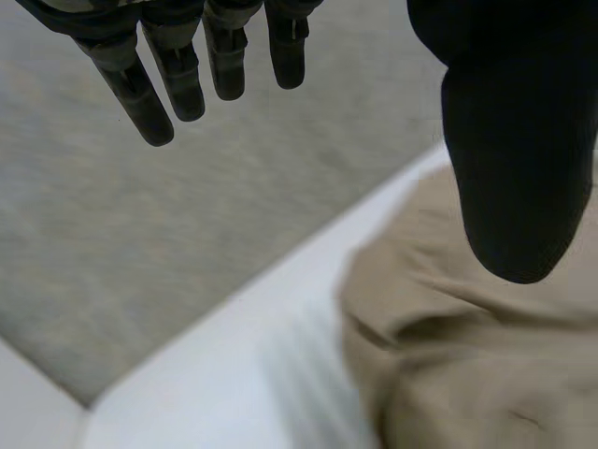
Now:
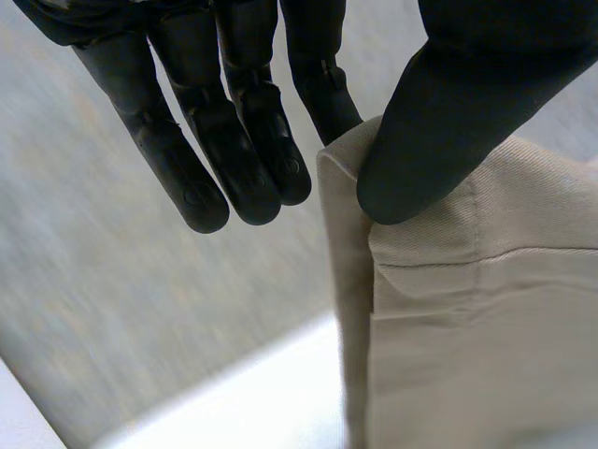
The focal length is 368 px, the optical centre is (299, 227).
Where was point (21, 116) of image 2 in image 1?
out of view
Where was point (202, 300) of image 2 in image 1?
[173, 253]
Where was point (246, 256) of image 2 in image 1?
[208, 207]
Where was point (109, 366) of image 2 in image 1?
[97, 324]
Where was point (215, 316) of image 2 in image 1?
[188, 265]
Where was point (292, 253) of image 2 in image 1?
[251, 199]
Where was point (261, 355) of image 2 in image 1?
[235, 294]
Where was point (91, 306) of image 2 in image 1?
[67, 273]
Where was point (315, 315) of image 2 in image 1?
[279, 251]
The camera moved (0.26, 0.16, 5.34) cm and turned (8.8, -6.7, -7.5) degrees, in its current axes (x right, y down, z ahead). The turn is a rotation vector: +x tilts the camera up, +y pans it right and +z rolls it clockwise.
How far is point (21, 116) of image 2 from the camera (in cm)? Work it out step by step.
In image 1: out of view, so can't triangulate
Depth: about 49.3 cm
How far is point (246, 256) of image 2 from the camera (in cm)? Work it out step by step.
In image 1: (208, 207)
Lens distortion: small
Without the rotation = (208, 207) rotated by (-8.8, 6.7, 7.5) degrees = (252, 255)
Shift in x = 252 - 246 = 6 px, too small to triangulate
Depth: about 57.9 cm
